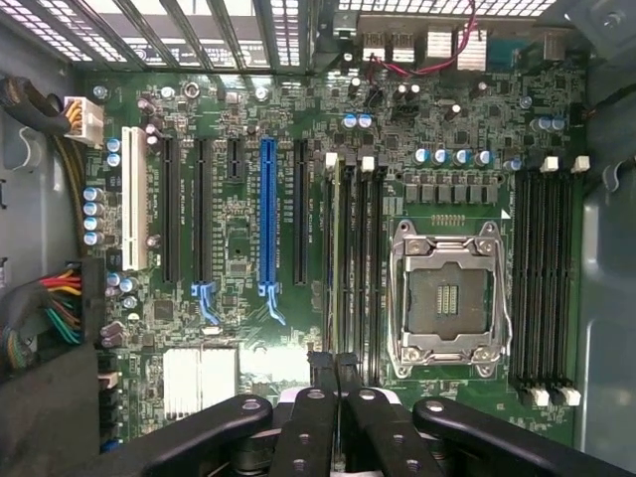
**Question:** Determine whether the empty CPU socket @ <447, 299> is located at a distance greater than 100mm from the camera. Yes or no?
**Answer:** Yes

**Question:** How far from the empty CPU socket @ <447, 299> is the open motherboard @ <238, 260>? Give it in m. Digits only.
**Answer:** 0.136

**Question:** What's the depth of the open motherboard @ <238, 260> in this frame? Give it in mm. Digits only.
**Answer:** 249

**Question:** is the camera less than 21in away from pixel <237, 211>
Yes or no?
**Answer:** Yes

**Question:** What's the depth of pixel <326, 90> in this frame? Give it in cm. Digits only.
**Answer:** 24.7

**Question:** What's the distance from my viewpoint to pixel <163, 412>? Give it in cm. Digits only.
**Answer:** 25.1

